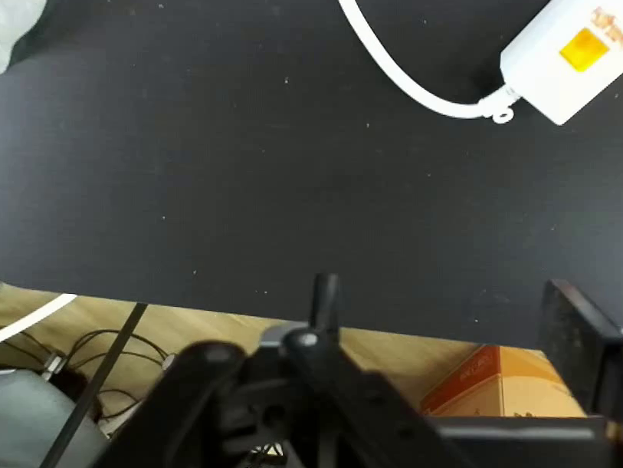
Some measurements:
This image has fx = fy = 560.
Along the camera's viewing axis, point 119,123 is 45.2 cm out.
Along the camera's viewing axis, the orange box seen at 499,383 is 132.5 cm out.
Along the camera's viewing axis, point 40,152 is 48.8 cm out.
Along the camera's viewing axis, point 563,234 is 43.5 cm out.
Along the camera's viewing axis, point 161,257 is 54.0 cm out.
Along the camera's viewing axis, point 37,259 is 57.6 cm out.
